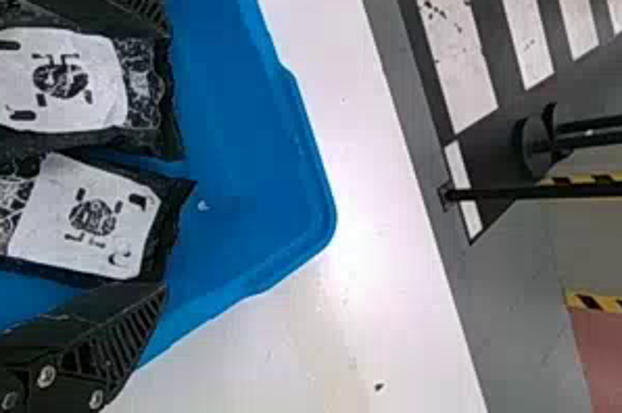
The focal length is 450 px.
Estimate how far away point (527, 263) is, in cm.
218.9
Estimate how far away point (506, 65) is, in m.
2.228
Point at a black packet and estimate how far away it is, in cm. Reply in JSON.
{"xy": [90, 213], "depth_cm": 24.4}
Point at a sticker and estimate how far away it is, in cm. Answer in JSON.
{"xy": [51, 67], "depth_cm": 23.0}
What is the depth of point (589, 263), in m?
2.253
